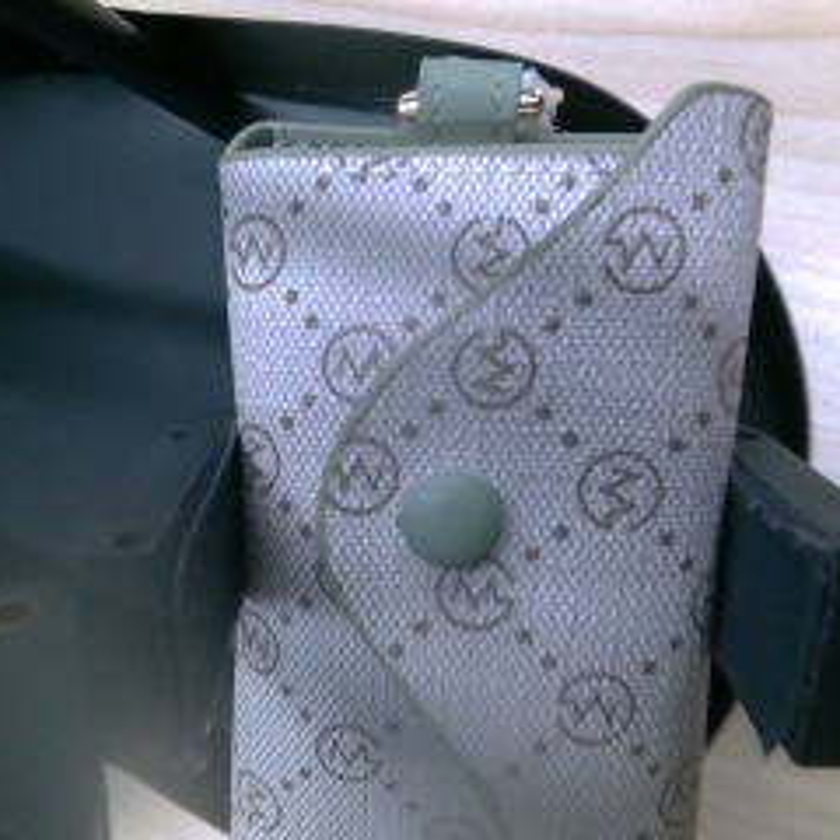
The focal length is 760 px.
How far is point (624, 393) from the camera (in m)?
0.072
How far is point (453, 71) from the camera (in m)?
0.078
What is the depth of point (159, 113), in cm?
19.4
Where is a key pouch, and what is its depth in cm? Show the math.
Location: (488, 474)
Edges: (246, 448), (733, 448)
Apparent size = 733 - 246 = 487 px
Actual size ≈ 4.9 cm
Depth = focal length × actual size / apparent size = 760 × 4.9 / 487 = 7.6 cm
